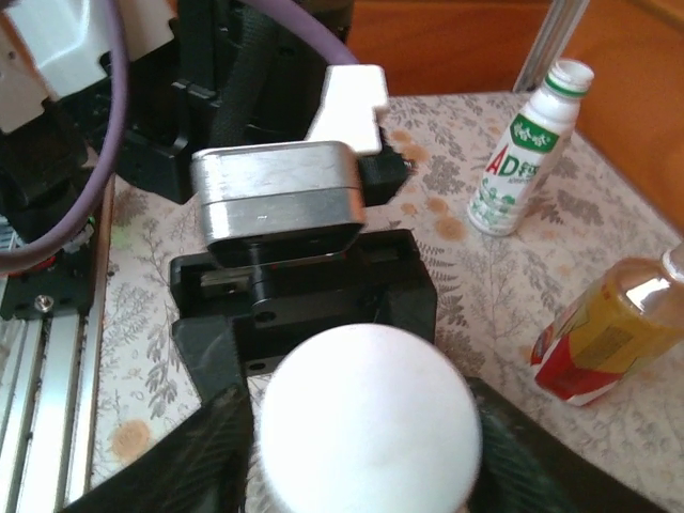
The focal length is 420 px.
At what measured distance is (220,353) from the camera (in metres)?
0.142

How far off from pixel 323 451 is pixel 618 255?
56.9 cm

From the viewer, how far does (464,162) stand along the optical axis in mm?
600

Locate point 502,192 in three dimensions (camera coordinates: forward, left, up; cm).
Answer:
(46.1, -17.7, 7.5)

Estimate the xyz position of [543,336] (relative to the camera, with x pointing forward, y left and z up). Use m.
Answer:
(0.399, -0.192, -0.073)

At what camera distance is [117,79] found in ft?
0.624

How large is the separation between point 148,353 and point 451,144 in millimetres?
495

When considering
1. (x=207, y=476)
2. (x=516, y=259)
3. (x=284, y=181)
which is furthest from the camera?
(x=516, y=259)

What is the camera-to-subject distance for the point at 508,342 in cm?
42.0

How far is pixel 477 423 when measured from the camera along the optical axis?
0.241 ft

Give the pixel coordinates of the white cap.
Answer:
(369, 417)

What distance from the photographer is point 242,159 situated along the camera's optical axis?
0.102m

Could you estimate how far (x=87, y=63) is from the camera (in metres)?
0.193

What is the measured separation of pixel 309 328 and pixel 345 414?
109 mm

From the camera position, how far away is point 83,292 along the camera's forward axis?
38.5cm

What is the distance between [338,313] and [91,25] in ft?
0.555

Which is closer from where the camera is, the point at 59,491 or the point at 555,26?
the point at 59,491

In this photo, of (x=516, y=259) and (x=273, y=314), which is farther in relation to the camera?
(x=516, y=259)
